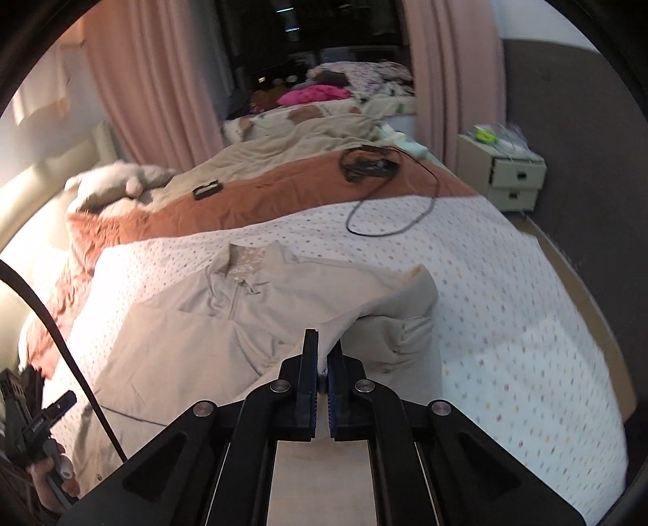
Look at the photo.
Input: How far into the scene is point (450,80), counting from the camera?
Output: around 97.0 cm
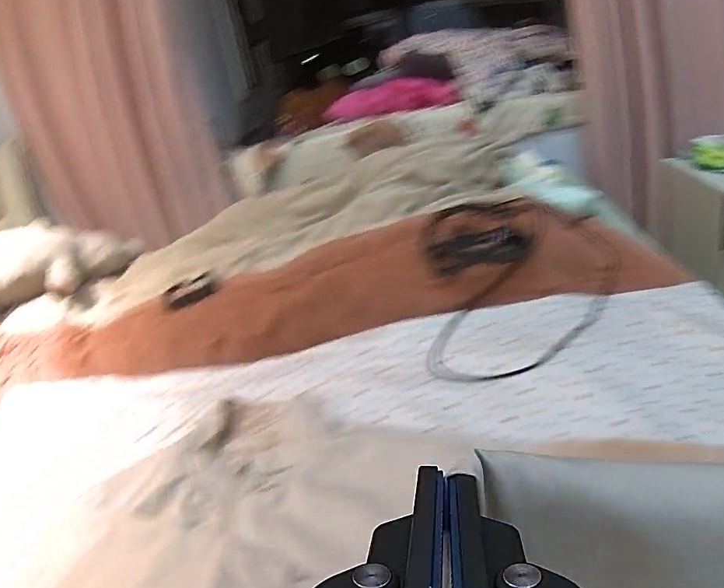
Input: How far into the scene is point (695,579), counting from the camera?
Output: around 14.5 cm
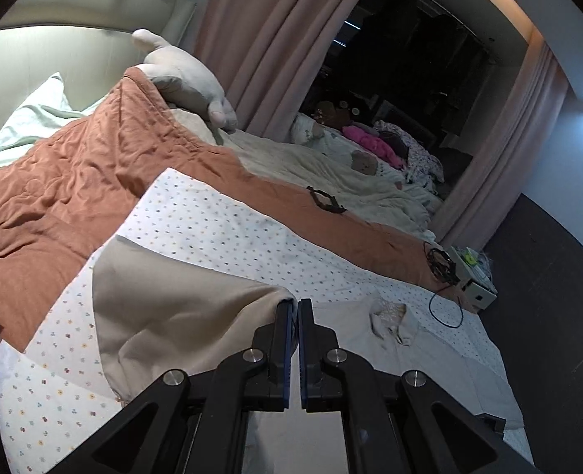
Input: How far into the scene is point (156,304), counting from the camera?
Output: around 14.6 cm
